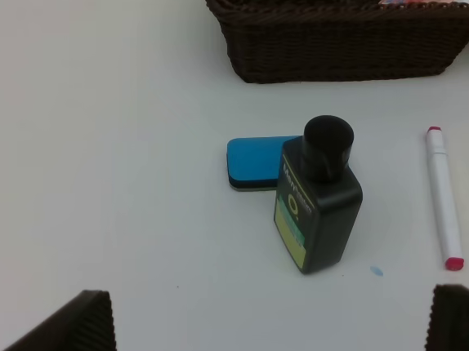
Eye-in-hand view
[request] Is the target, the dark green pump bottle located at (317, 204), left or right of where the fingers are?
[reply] The answer is right.
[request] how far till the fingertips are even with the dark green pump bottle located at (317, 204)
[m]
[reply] Still 0.190 m.
